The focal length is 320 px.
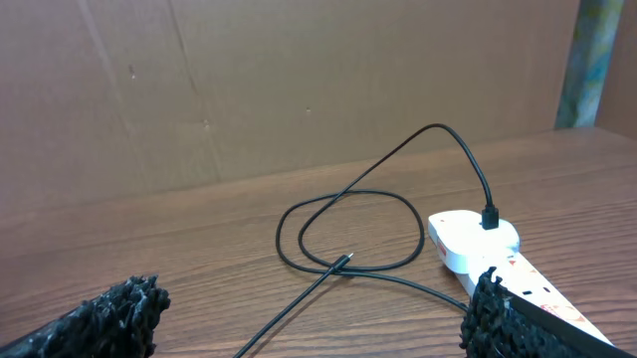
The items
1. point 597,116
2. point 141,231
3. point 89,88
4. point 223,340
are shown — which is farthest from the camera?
point 597,116

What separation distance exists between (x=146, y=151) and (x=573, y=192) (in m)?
0.70

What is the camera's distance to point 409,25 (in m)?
0.55

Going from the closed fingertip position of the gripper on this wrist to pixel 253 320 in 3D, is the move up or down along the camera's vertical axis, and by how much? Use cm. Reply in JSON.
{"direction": "down", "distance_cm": 10.8}

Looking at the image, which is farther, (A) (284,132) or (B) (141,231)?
(A) (284,132)

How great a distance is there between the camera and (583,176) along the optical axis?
0.47 meters

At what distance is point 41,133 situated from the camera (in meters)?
0.59

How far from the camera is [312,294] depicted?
34.1cm

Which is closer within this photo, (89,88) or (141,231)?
(141,231)

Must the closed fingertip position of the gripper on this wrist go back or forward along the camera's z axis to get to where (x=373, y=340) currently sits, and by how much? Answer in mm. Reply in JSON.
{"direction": "forward", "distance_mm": 187}

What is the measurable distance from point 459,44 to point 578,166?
276 mm

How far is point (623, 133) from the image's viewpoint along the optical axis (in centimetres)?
57.3

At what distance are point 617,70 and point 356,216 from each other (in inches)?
21.39

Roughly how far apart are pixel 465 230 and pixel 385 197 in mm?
187

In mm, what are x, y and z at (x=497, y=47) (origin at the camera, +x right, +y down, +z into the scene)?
(322, -232, 569)

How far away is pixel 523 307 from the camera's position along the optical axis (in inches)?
2.90

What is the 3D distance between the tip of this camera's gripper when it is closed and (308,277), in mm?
281

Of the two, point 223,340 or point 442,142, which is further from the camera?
point 442,142

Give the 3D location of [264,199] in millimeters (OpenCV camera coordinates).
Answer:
(-87, 37, 550)

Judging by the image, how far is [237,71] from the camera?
1.853 ft

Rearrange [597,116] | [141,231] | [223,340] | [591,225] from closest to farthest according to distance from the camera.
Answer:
[223,340]
[591,225]
[141,231]
[597,116]

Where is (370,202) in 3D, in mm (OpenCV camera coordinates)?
(83, 37, 488)

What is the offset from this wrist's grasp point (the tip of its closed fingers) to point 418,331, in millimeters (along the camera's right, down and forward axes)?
(91, 101, 188)

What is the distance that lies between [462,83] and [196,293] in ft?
1.83

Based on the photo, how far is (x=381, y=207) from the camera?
473mm

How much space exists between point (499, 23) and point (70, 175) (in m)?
0.84

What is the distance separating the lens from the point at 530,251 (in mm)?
348
